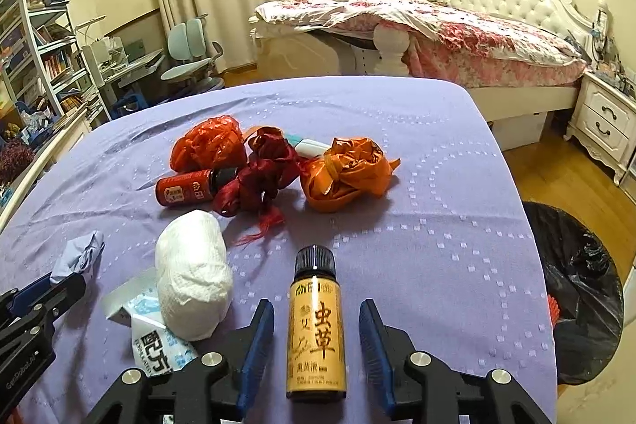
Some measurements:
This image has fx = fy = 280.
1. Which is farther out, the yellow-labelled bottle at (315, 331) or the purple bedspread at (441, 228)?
Looks like the purple bedspread.
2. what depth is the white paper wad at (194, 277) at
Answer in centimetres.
It's 10.8 centimetres away.
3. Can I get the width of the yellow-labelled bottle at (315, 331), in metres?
About 0.022 metres.
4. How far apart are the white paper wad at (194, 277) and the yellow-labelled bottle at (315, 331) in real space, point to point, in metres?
It comes to 0.055 metres.
